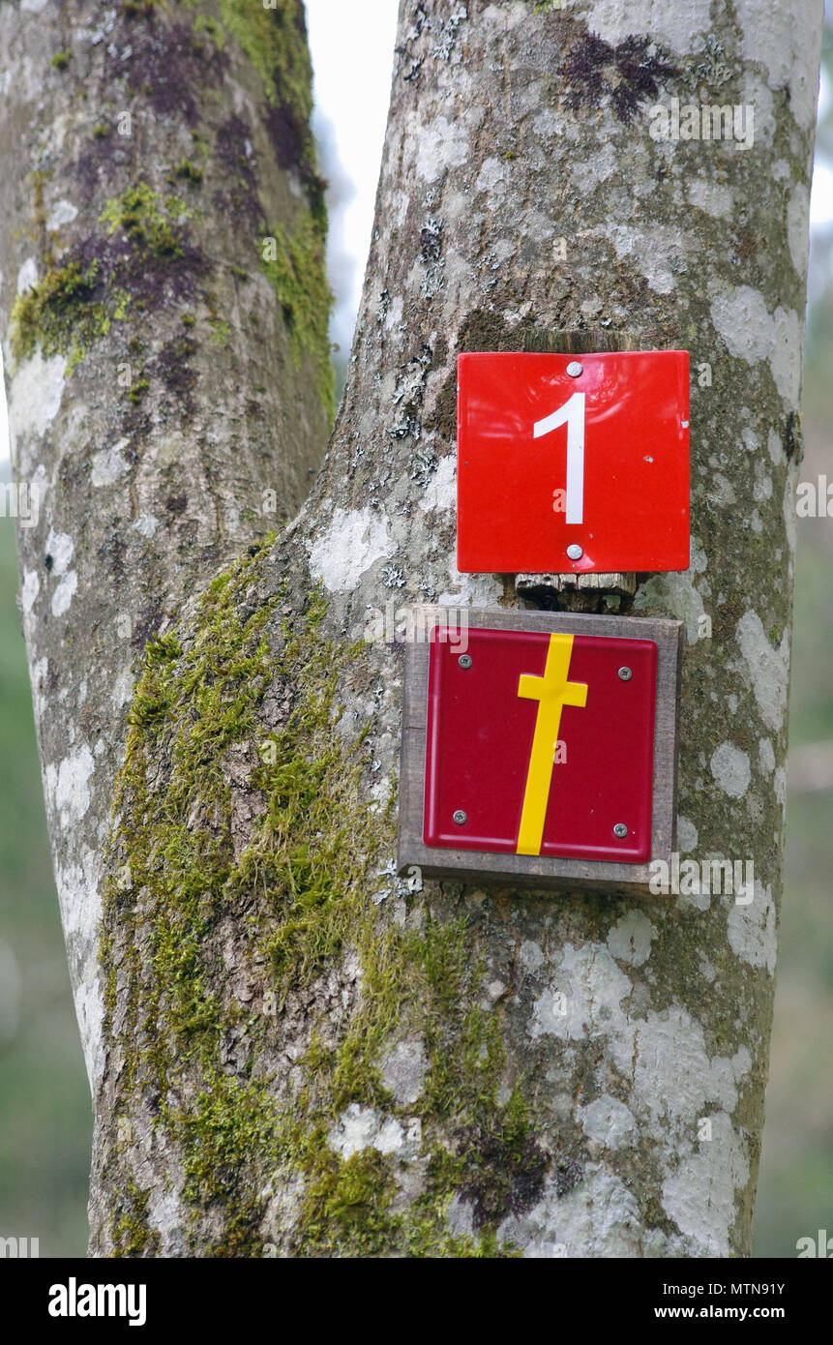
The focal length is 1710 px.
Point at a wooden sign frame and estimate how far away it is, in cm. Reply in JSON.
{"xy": [537, 864], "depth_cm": 72.8}
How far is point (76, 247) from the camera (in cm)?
99.1
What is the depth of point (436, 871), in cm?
73.3
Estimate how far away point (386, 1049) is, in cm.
71.6
